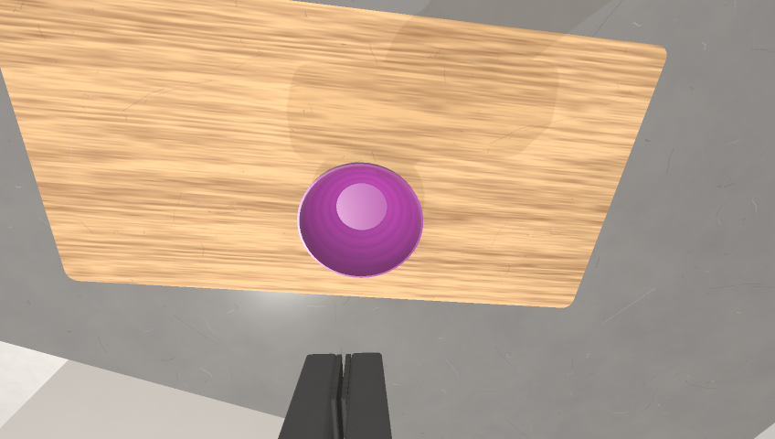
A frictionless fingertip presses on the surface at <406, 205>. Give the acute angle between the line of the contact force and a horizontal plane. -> 40 deg.
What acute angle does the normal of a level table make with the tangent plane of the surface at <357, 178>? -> 53 deg.
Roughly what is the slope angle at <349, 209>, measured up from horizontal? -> 0 deg.
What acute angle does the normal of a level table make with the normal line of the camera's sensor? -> 25 deg.
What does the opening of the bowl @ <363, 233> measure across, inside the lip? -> 8 centimetres.
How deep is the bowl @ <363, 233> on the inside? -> 3 centimetres.
